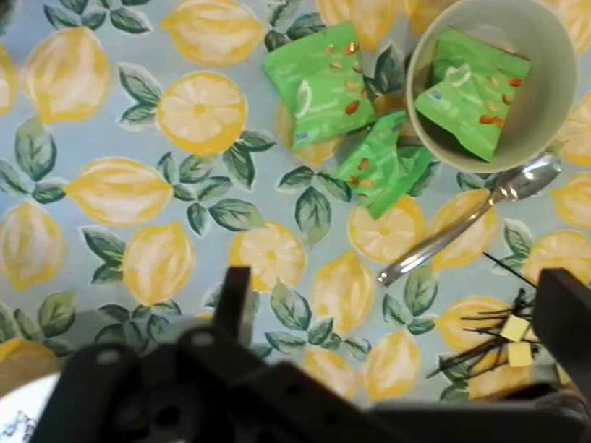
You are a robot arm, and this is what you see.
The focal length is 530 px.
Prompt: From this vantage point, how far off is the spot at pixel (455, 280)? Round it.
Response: Approximately 56 cm.

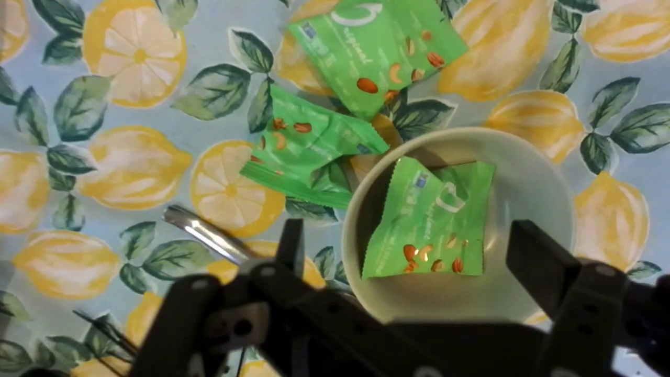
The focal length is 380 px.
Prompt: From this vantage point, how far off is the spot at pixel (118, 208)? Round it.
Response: Approximately 31 cm.

